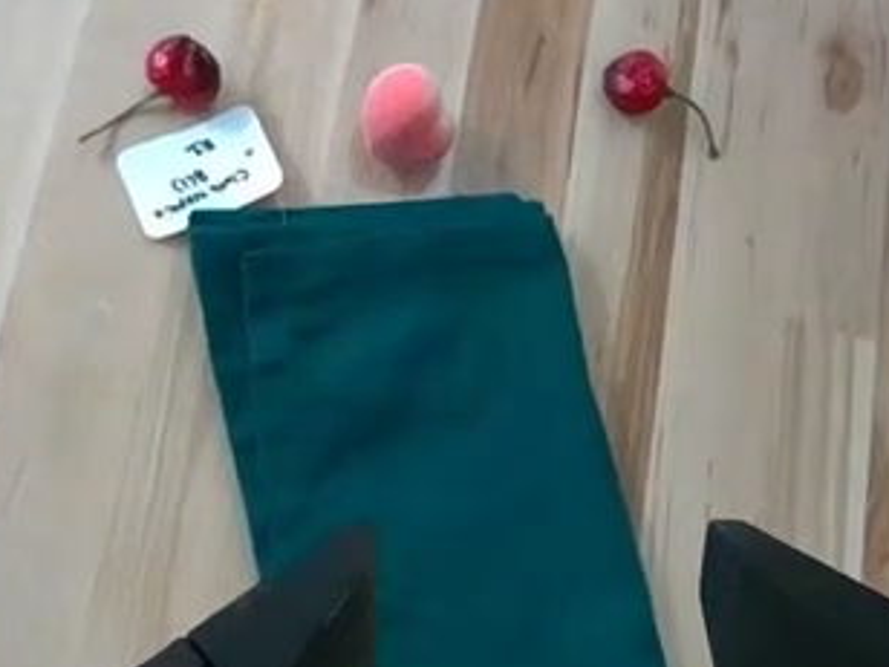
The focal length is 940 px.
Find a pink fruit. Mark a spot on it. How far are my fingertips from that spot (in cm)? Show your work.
Where the fingertips would meet: pixel (560, 570), depth ≈ 11.0 cm
Pink fruit: pixel (399, 114), depth ≈ 31.4 cm
Forward = object depth - fingertip depth = 31.4 - 11.0 = 20.4 cm
Right of the fingertips ≈ -3.5 cm
Down from the fingertips ≈ -11.7 cm
Straight-line distance = √(forward² + right² + down²) = √(20.4² + (-3.5)² + (-11.7)²) = 23.8 cm
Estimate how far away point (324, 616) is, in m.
0.079
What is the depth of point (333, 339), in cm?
30.8
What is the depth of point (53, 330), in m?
0.302
